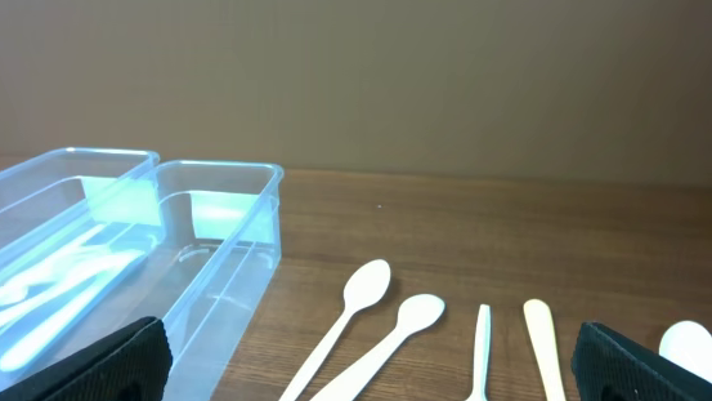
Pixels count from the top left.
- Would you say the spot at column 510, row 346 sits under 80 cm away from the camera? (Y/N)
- Y.
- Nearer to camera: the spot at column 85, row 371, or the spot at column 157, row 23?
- The spot at column 85, row 371.
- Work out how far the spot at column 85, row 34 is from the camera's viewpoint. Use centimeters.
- 60.9 cm.
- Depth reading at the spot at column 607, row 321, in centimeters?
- 35.3 cm.
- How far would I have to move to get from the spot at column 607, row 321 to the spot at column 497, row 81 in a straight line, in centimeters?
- 33.0 cm.
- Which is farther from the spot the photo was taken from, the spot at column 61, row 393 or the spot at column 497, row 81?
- The spot at column 497, row 81.
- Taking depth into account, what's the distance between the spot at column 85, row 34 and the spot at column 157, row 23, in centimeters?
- 11.8 cm.
